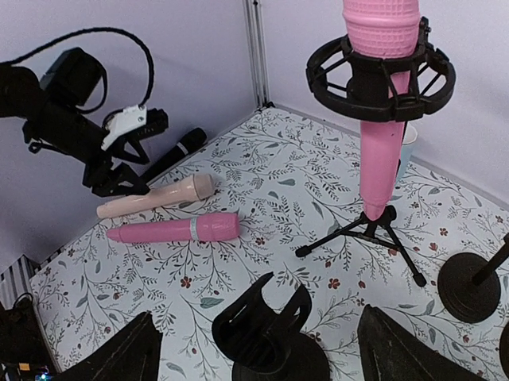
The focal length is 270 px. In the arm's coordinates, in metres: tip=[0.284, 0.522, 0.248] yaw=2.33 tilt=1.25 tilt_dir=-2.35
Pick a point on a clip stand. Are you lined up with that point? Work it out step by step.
Clip stand: at (267, 347)
Going straight down, the gripper lands at: (264, 342)
Gap right in the image ≈ 0.000 m
Gap up in the image ≈ 0.000 m
Image right, in the arm's axes = (cos(yaw), sin(yaw)) = (cos(2.33), sin(2.33)) = (-0.688, 0.725)
Image up, in the arm's axes = (-sin(yaw), cos(yaw)) = (-0.725, -0.688)
Move = gap right × image right + gap up × image up = 0.000 × (-0.688, 0.725) + 0.000 × (-0.725, -0.688) = (0.000, 0.000) m
Goal = tip + move = (0.284, 0.522) + (0.000, 0.000) = (0.284, 0.522) m
Distance to move = √(0.000² + 0.000²) = 0.000 m
Lined up (within 0.02 m)? 0.000 < 0.02, so yes
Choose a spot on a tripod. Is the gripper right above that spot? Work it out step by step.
Tripod: at (390, 218)
Going straight down, the gripper lands at: (264, 342)
Gap right in the image ≈ 0.157 m
Gap up in the image ≈ 0.172 m
Image right, in the arm's axes = (cos(yaw), sin(yaw)) = (cos(2.33), sin(2.33)) = (-0.688, 0.725)
Image up, in the arm's axes = (-sin(yaw), cos(yaw)) = (-0.725, -0.688)
Move = gap right × image right + gap up × image up = 0.157 × (-0.688, 0.725) + 0.172 × (-0.725, -0.688) = (-0.233, -0.005) m
Goal = tip + move = (0.284, 0.522) + (-0.233, -0.005) = (0.051, 0.517) m
Distance to move = √((-0.233)² + (-0.005)²) = 0.233 m
Lined up (within 0.02 m)? 0.233 ≥ 0.02, so no
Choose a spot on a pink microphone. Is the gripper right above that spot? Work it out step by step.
Pink microphone: at (215, 226)
Going straight down, the gripper lands at: (264, 342)
Gap right in the image ≈ -0.081 m
Gap up in the image ≈ 0.213 m
Image right, in the arm's axes = (cos(yaw), sin(yaw)) = (cos(2.33), sin(2.33)) = (-0.688, 0.725)
Image up, in the arm's axes = (-sin(yaw), cos(yaw)) = (-0.725, -0.688)
Move = gap right × image right + gap up × image up = -0.081 × (-0.688, 0.725) + 0.213 × (-0.725, -0.688) = (-0.099, -0.205) m
Goal = tip + move = (0.284, 0.522) + (-0.099, -0.205) = (0.185, 0.317) m
Distance to move = √((-0.099)² + (-0.205)²) = 0.228 m
Lined up (within 0.02 m)? 0.228 ≥ 0.02, so no
